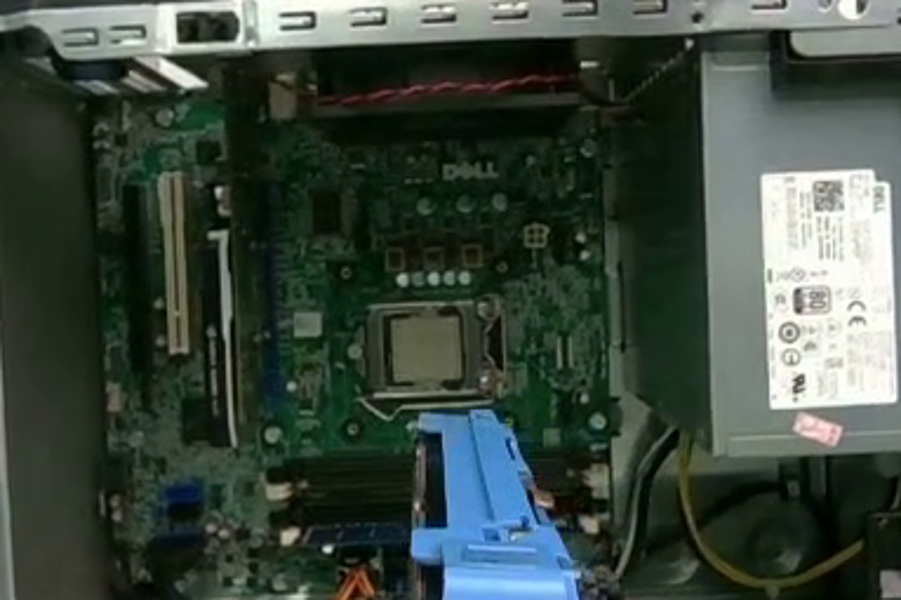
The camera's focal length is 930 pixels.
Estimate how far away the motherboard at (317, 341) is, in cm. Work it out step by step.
Actual size ≈ 24.1 cm
Edges: (106, 347), (607, 333)
Apparent size = sqrt((607 - 106)^2 + (347 - 333)^2) = 501 px
Distance from the camera = focal length * actual size / apparent size = 930 * 24.1 / 501 = 44.7 cm
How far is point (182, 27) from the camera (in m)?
0.289
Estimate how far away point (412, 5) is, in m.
0.289
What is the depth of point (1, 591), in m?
0.300
